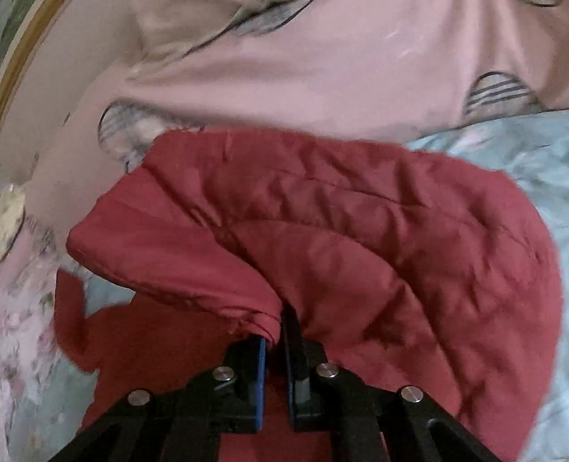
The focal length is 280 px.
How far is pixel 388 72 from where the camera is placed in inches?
12.71

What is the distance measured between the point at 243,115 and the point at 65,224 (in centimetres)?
53.0

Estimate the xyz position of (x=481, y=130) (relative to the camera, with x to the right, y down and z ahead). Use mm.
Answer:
(285, -149, 305)

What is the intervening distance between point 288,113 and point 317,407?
1.188 ft

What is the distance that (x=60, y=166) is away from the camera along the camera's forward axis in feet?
1.453

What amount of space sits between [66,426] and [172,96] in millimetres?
621

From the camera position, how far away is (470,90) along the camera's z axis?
0.997 ft

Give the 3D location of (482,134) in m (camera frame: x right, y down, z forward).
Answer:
(0.280, -0.139, 0.300)

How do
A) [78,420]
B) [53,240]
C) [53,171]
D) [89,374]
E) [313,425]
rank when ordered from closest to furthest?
[313,425] < [78,420] < [89,374] < [53,171] < [53,240]

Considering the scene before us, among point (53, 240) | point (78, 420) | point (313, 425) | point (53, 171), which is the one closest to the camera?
point (313, 425)

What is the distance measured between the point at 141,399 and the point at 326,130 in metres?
0.374

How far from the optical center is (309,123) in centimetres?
36.3

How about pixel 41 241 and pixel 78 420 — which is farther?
pixel 41 241

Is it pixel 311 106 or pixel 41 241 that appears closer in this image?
pixel 311 106

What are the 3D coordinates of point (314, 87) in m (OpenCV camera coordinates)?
(0.043, -0.197, 0.343)

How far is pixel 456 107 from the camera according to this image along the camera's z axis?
0.322 m

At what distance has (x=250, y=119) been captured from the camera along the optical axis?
0.367 meters

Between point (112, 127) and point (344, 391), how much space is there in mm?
497

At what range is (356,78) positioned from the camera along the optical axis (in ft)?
1.091

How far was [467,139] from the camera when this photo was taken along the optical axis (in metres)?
0.308

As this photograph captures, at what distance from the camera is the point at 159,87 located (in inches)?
13.92

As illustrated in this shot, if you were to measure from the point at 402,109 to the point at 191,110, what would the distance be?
0.305 metres

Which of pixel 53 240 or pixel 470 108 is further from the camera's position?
pixel 53 240
